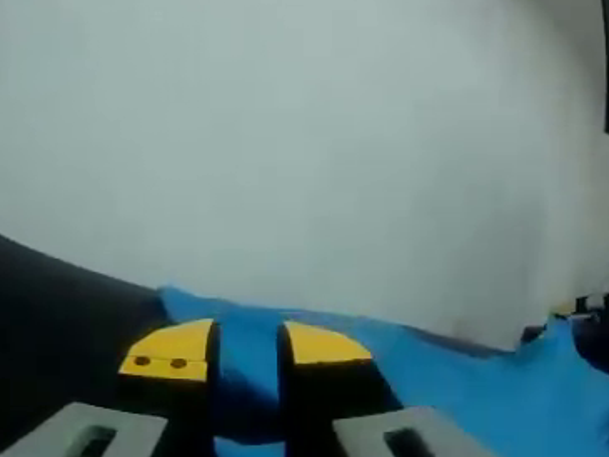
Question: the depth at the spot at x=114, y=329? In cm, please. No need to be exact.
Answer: 30 centimeters

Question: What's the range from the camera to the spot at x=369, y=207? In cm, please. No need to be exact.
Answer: 81 centimeters

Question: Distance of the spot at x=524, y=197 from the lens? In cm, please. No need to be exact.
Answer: 117 centimeters

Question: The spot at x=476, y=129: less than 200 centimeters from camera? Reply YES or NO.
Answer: YES

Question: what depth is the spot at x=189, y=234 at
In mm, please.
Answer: 631 millimeters

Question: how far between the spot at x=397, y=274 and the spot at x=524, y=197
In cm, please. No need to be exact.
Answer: 72 centimeters

